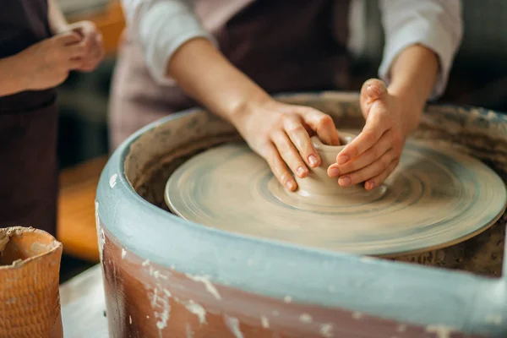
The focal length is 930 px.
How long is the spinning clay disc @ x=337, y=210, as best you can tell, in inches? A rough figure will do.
13 inches
